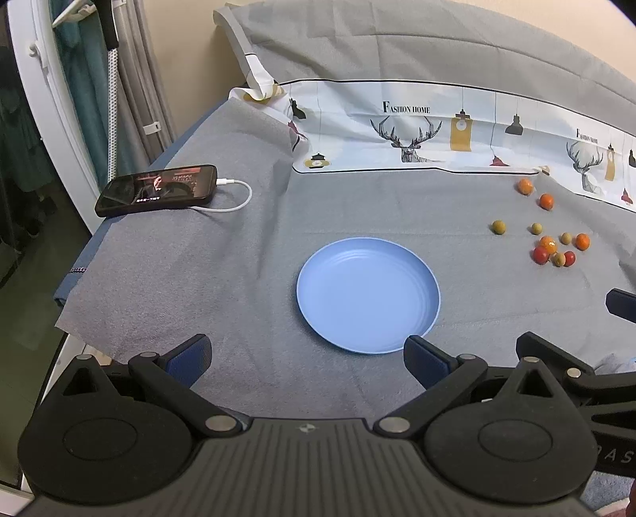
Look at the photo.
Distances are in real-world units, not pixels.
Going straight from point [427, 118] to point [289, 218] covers 464 millimetres.
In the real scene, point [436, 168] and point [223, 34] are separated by 765 millimetres, point to point.
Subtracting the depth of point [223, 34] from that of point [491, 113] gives -96 millimetres.
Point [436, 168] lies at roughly 641 millimetres from the camera.
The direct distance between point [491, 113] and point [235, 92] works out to 643 millimetres.
